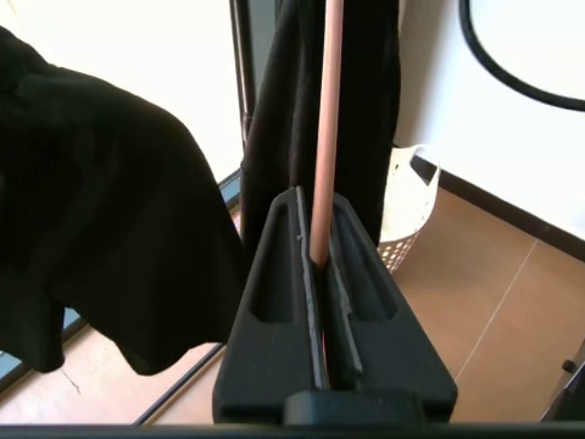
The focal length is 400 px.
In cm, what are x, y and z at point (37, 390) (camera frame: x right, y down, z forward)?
(-73.9, 49.6, 111.4)

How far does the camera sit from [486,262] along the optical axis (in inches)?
53.57

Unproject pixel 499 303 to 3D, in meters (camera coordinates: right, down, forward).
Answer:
(0.659, 0.265, 1.273)

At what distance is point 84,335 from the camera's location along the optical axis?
4.002ft

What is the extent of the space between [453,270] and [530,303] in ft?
0.808

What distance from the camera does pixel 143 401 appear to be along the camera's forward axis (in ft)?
3.582

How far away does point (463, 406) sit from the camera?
3.561ft

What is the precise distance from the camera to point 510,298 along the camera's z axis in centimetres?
128.1

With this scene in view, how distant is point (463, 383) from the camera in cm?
112.4

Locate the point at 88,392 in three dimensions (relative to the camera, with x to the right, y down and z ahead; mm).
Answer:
(-584, 494, 1109)

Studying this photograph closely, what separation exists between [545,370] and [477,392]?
0.715 ft

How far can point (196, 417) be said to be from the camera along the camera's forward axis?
3.504ft

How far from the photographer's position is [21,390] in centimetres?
111.5

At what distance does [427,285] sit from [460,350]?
223mm

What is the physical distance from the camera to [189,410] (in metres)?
1.080
